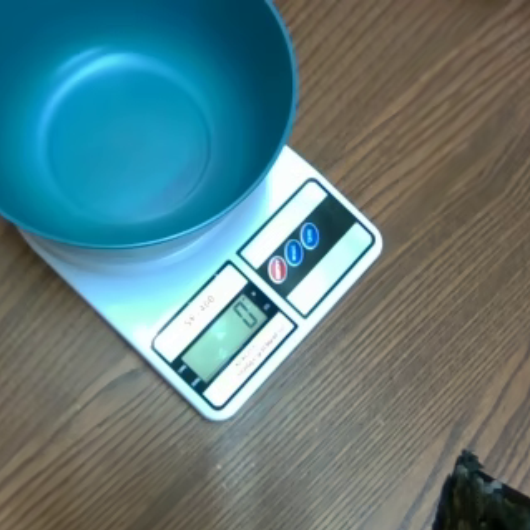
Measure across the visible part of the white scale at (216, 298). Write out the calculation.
Physical span ≈ 15.0 cm
Edges: (120, 332), (297, 154)
Span in the image = sqrt((297 - 120)^2 + (332 - 154)^2) = 251 px
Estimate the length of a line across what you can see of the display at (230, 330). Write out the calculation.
Physical span ≈ 5.2 cm
Edges: (193, 371), (255, 304)
Span in the image = sqrt((255 - 193)^2 + (371 - 304)^2) = 91 px
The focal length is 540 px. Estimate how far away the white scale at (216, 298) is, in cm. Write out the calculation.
Distance from the camera = focal length * physical span / span in the image = 540 * 15.0 / 251 = 32.3 cm
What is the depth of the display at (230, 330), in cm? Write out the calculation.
Distance from the camera = focal length * physical span / span in the image = 540 * 5.2 / 91 = 30.9 cm
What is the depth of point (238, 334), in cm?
30.6
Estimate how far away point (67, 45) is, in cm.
30.3
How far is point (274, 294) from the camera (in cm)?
31.2
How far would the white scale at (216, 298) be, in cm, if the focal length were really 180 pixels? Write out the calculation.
Distance from the camera = focal length * physical span / span in the image = 180 * 15.0 / 251 = 10.8 cm
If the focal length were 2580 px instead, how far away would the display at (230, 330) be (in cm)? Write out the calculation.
Distance from the camera = focal length * physical span / span in the image = 2580 * 5.2 / 91 = 147.4 cm
